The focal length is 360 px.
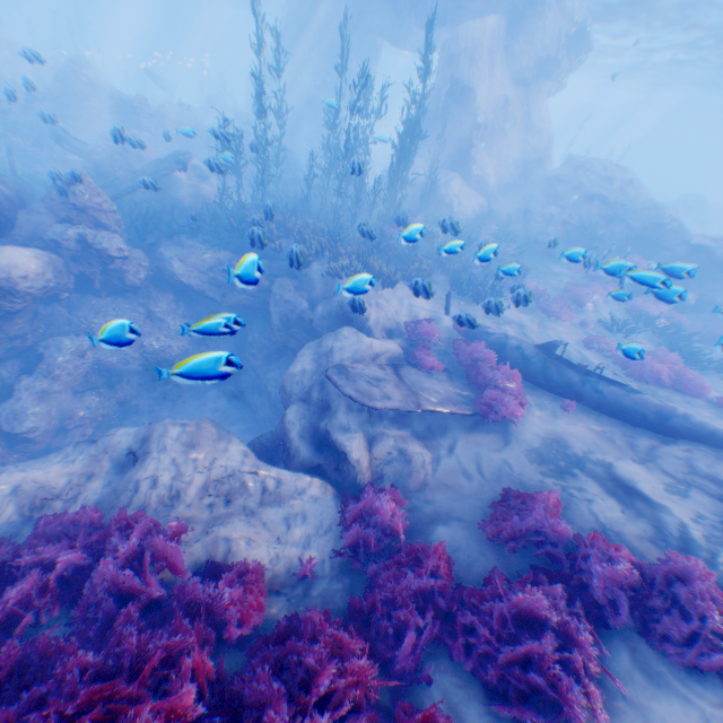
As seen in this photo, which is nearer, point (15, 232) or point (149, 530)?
point (149, 530)

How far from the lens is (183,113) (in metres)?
23.8

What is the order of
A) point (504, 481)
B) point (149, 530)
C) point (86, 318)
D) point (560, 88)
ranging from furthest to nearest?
1. point (560, 88)
2. point (86, 318)
3. point (504, 481)
4. point (149, 530)

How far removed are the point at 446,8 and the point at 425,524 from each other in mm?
28510

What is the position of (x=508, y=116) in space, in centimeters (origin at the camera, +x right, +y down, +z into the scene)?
(877, -1456, 2152)

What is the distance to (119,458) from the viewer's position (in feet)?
24.1

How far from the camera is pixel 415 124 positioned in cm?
1445

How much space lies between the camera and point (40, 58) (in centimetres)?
1205

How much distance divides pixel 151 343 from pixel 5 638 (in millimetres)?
10293

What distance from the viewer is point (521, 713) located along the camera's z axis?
11.5 feet

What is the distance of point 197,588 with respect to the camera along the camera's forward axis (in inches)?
173

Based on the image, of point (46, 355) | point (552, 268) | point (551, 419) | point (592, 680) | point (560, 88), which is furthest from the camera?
point (560, 88)

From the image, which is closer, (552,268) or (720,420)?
(720,420)

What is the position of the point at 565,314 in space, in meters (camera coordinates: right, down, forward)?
(8.23, -1.89, 14.59)

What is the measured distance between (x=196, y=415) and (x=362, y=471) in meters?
10.1

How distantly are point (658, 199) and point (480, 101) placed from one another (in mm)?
38048

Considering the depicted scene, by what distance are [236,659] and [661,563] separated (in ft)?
17.5

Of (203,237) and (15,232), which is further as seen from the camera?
(203,237)

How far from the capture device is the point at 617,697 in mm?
3873

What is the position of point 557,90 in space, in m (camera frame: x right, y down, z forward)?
(12.81, -17.68, 23.62)

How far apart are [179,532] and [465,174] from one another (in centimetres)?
2250

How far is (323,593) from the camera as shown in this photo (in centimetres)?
526

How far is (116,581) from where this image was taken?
14.4 feet
